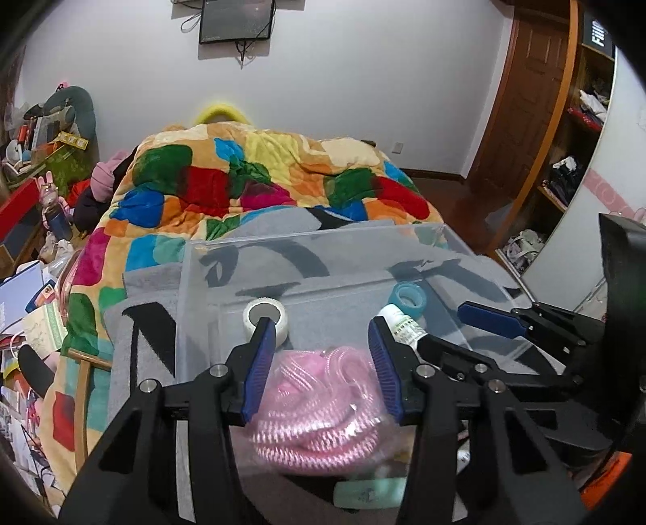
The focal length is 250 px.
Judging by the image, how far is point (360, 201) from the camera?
2.004ft

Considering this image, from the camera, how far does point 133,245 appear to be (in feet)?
1.235

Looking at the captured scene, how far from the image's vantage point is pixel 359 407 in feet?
0.297

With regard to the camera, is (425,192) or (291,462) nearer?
(291,462)

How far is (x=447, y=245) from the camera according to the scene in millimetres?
245

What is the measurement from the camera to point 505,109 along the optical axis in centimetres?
136.7

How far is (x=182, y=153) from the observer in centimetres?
48.7

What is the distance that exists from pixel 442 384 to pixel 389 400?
0.021m

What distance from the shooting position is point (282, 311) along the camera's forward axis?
0.639 feet

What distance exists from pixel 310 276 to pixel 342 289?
40 millimetres

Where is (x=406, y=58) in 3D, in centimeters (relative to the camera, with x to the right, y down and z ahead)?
(57.6, -139.0, 121.0)

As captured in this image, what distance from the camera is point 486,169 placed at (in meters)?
1.785

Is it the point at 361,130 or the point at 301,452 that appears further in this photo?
the point at 361,130

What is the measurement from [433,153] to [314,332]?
2205 mm

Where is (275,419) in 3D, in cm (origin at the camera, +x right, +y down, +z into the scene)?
(-1.8, 6.2, 8.1)

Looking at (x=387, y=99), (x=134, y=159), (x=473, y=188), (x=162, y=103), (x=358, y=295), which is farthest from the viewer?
(x=473, y=188)

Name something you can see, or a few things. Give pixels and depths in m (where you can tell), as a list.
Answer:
- white pill bottle (402, 325): 0.196 m
- clear plastic bin (194, 291)
- white tape roll (282, 328): 0.188 m
- teal tape roll (410, 297): 0.243 m
- colourful quilt (259, 182): 0.629 m
- bagged pink rope (315, 412)

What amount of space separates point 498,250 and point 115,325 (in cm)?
169.7
